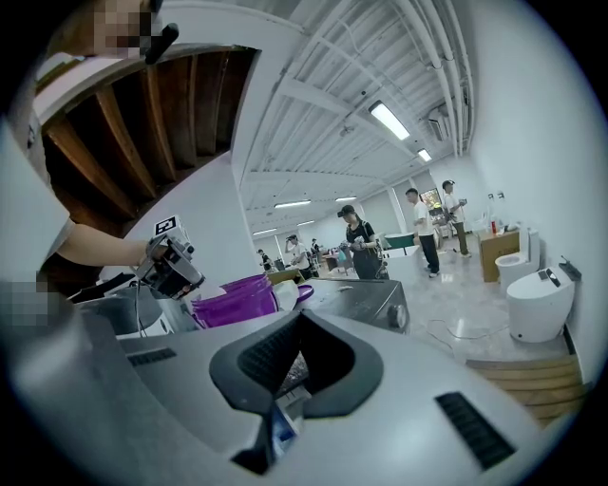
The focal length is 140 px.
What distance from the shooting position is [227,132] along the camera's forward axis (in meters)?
1.317

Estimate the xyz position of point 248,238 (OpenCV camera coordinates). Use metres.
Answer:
(-0.673, -0.021, 1.650)

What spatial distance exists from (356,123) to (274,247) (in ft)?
13.051

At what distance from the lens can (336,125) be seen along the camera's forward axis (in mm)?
1821

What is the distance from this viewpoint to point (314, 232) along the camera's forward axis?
15.872ft

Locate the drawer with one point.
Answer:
(283, 403)

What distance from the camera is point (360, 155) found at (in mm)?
2877

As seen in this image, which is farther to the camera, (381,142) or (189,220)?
(381,142)

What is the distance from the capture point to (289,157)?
234.6 centimetres

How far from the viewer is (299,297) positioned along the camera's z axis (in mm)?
555

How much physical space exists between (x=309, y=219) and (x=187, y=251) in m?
4.557

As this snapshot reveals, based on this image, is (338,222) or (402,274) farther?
(338,222)

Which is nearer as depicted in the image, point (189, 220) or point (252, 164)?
point (189, 220)

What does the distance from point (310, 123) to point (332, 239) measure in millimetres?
3370

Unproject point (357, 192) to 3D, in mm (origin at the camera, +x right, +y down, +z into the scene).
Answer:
(1726, -1574, 4381)

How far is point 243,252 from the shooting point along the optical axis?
62.42 inches

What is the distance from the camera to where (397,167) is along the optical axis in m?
3.756

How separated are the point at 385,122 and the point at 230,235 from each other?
2.415 metres
